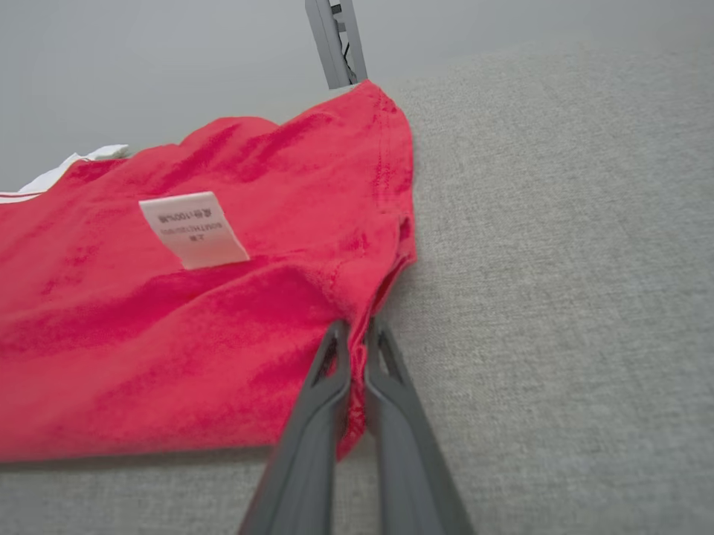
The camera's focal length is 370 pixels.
Q1. Distance of the spot at (357, 229) relative to the spot at (358, 50) (m)?
A1. around 0.553 m

Q2. Measure the spot at (520, 211) to the spot at (523, 365), straight line. (Unit: m)
A2. around 0.073 m

Q3. The spot at (104, 127) farther than the spot at (357, 229) by (m)?
A3. around 0.527 m

Q4. camera to the spot at (520, 211) distance pls
(Unit: m)
A4. around 0.157 m

Q5. What's the distance from my viewpoint to the spot at (450, 286) (m)?
A5. around 0.137 m

Q6. How far away from the viewer does the spot at (713, 346) sit (m)?
A6. around 0.103 m

Q7. Pick the farther one: the spot at (358, 50) or the spot at (523, 365).
A7. the spot at (358, 50)

